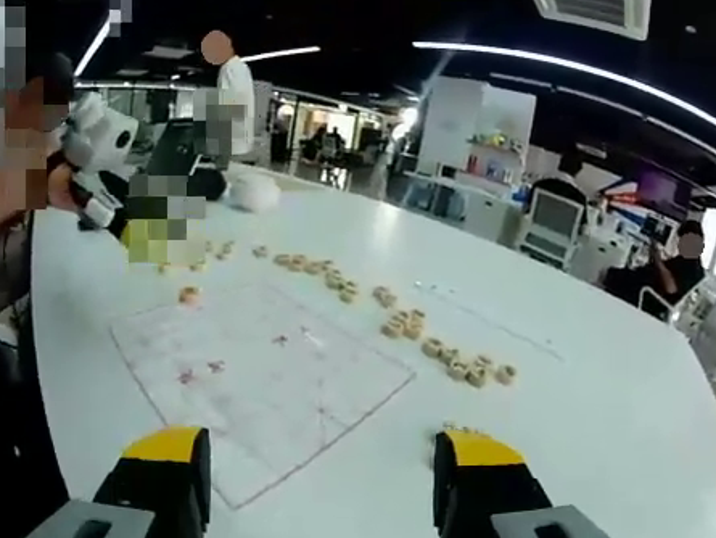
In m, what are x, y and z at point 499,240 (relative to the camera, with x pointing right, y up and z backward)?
(1.371, 0.272, -3.075)

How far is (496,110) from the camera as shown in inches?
146.43

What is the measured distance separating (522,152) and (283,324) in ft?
13.06

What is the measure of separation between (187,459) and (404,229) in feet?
3.08

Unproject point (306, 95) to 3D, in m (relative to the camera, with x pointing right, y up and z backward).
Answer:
(-0.777, 2.817, -4.964)

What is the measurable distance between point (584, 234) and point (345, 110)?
4035 mm

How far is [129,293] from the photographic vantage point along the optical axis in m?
0.38

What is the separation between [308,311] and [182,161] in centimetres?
67.0

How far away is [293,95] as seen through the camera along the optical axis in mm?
4957

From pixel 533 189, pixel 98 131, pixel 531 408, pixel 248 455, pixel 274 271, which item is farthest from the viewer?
pixel 533 189

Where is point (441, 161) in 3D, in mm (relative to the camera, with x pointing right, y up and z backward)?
(1247, 1559, -4712)

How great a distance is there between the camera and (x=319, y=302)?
479 millimetres

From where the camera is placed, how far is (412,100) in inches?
191.01

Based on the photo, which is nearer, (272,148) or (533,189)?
(533,189)

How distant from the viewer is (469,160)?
3921mm

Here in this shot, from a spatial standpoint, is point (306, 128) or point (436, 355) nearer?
point (436, 355)

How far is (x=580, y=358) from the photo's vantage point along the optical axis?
455 millimetres

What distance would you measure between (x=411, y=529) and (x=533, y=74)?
17.904ft

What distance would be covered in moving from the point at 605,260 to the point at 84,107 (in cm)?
321.1

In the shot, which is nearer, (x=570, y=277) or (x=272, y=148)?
(x=570, y=277)

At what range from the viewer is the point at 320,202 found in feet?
3.70

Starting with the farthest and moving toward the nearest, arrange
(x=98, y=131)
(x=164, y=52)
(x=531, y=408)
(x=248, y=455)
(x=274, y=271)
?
(x=164, y=52) > (x=274, y=271) > (x=531, y=408) > (x=98, y=131) > (x=248, y=455)

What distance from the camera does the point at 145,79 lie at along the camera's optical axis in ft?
14.76
